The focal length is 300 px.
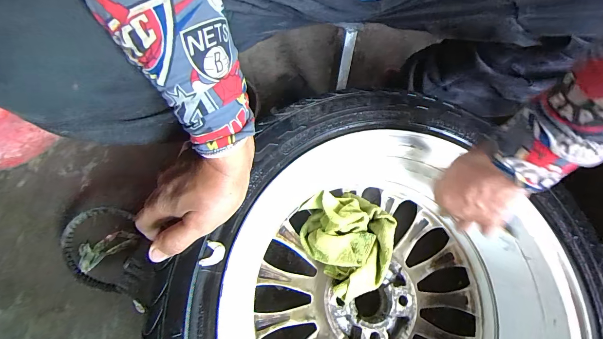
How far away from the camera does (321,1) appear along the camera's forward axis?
0.30 m

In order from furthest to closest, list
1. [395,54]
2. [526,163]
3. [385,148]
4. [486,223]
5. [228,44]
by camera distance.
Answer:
[395,54]
[385,148]
[486,223]
[526,163]
[228,44]

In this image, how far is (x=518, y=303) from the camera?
0.43 m

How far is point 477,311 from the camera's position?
0.49 m

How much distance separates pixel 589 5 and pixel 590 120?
0.14 metres

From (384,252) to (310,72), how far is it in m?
0.44

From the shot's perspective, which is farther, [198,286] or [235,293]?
[235,293]

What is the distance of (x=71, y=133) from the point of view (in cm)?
28.2

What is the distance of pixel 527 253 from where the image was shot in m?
0.42

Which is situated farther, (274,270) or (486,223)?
(274,270)

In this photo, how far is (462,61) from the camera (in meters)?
0.44

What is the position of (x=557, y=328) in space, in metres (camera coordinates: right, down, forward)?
(0.322, 0.200, 0.384)

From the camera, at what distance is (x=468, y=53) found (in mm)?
426

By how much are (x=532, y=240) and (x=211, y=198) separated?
1.392ft

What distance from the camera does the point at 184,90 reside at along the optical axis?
22.9cm

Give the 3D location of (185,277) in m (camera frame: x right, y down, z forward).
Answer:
(-0.110, 0.103, 0.291)

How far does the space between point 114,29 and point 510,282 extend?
1.816 feet

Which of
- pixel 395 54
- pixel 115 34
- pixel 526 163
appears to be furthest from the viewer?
pixel 395 54

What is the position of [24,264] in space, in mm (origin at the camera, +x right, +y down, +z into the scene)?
(-534, 183, 588)

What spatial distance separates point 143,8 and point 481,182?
33.1 centimetres

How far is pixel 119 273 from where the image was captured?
1.884ft

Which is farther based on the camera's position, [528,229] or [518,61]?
[528,229]

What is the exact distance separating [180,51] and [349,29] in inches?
15.65
